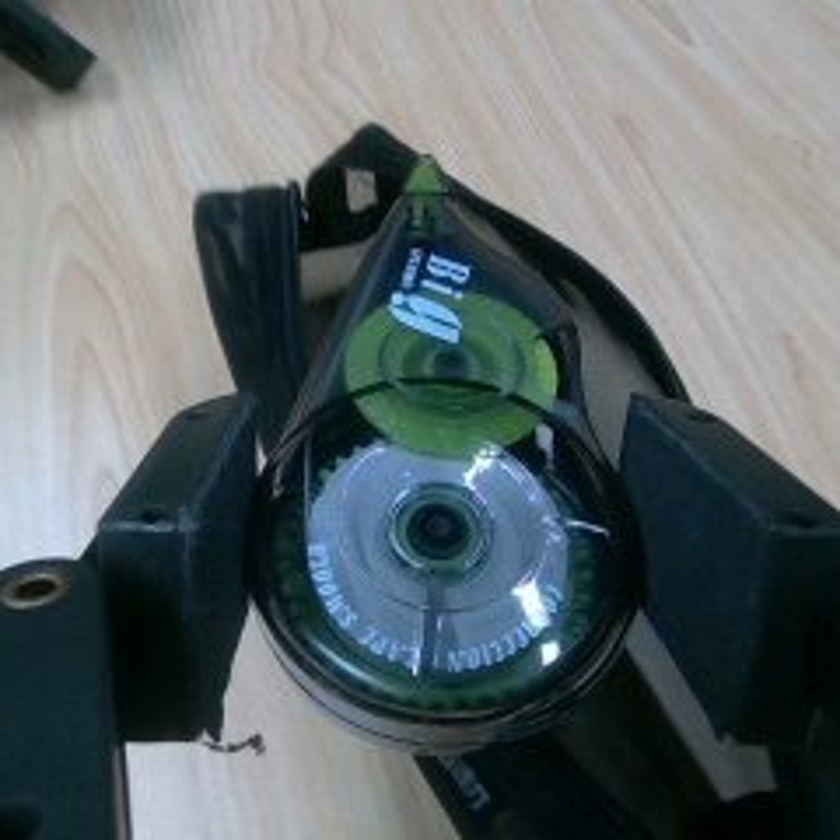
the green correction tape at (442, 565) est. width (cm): 4.3
